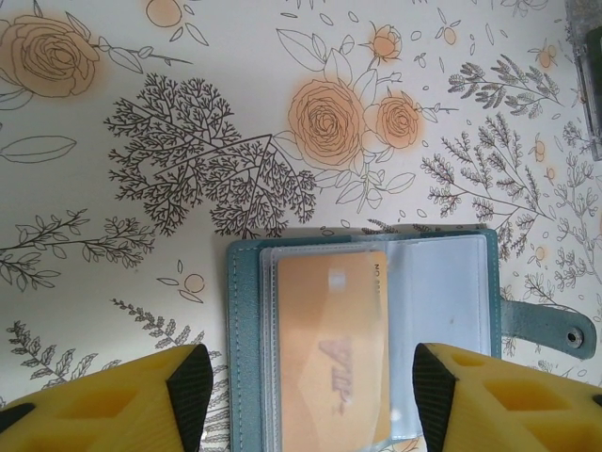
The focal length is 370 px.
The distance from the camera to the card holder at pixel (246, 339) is 14.1 cm.
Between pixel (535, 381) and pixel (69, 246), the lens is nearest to pixel (535, 381).
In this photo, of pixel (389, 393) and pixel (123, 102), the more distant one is pixel (389, 393).
